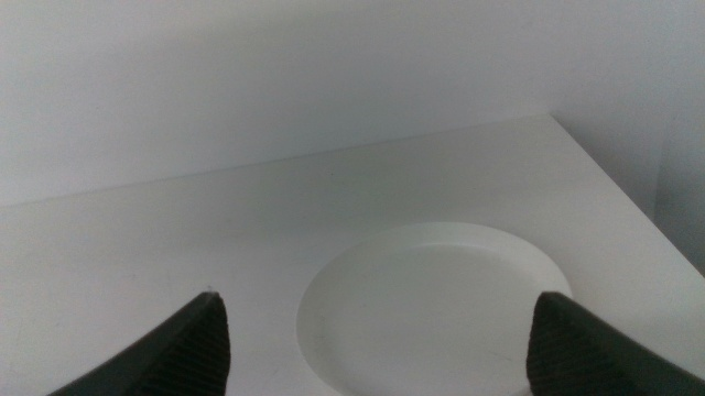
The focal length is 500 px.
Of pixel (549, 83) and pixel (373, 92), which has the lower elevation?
pixel (549, 83)
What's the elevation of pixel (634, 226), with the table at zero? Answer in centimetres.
0.0
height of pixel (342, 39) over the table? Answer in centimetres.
13.5
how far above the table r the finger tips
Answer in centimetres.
16.1
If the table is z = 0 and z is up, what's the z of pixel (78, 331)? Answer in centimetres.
0.0
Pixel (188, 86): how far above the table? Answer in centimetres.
11.4
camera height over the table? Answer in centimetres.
24.6
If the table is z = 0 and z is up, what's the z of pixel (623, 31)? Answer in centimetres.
8.5
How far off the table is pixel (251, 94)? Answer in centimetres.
9.1
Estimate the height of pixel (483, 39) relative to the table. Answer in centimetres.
10.5
